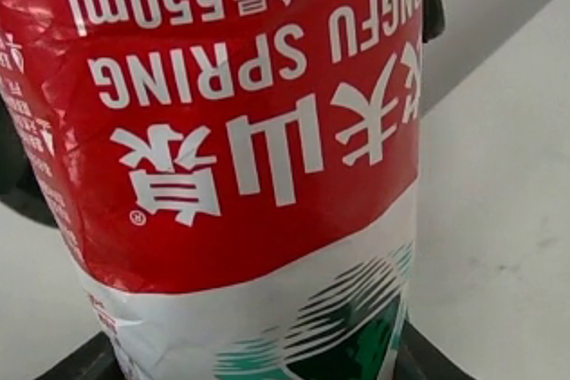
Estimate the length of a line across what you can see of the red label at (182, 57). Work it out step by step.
True size ≈ 5.2 cm
Endpoints: (0, 87), (419, 20)
Size in the image = sqrt((419 - 0)^2 + (87 - 20)^2) = 424 px
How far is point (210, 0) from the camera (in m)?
0.07
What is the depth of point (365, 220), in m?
0.10
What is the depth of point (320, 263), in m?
0.10
